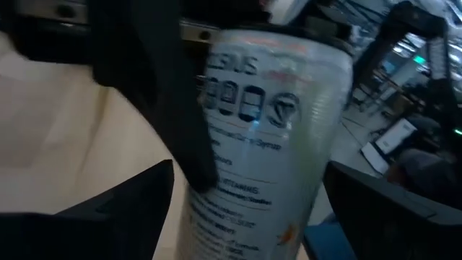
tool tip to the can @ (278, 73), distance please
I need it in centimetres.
5.1 cm
